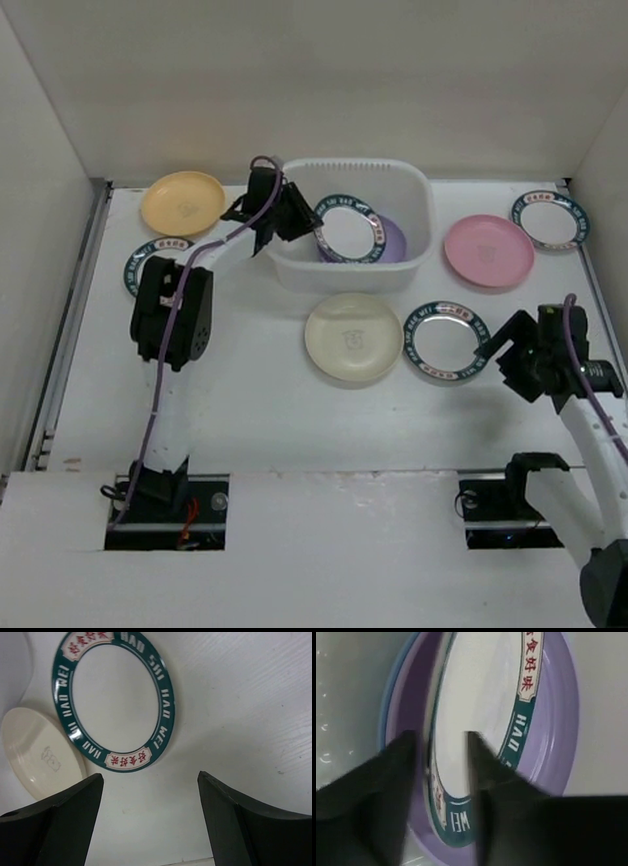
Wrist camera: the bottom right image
(1) how far forward along the gripper's axis is the tilted teal-rimmed plate seen at [484, 686] relative to the finger tips
A) 32 millimetres B) 18 millimetres C) 58 millimetres
Solution: A)
(2) which way to nudge the arm for the tilted teal-rimmed plate seen at [484, 686], left or right
A) right B) left
Solution: A)
(3) How far to the side of the end effector does the purple plate seen at [557, 722] lie?
A) 87 millimetres right B) 87 millimetres left
Solution: A)
(4) Let me know the depth of the purple plate seen at [557, 722].
A) 287 millimetres B) 404 millimetres
Solution: A)
